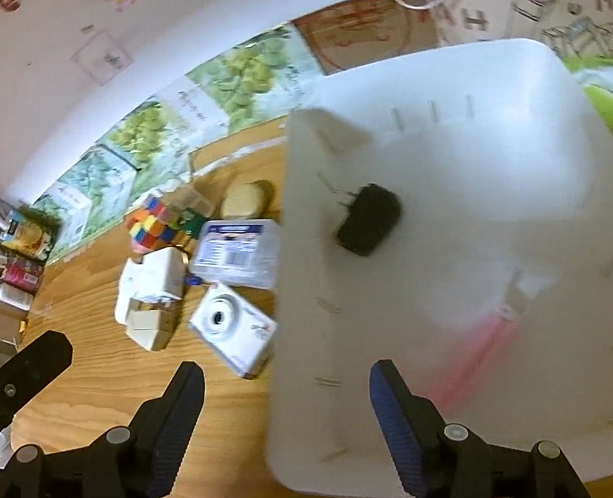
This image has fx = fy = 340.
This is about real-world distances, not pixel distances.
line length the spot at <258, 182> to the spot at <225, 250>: 0.11 m
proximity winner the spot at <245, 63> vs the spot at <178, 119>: The spot at <245, 63>
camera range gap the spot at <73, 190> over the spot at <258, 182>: 0.18 m
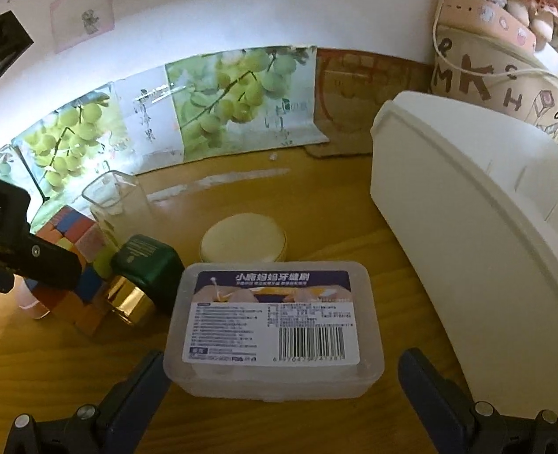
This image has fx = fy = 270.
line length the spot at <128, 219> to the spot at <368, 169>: 0.21 m
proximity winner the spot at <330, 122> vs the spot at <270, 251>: The spot at <270, 251>
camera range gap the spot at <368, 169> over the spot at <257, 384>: 0.16 m
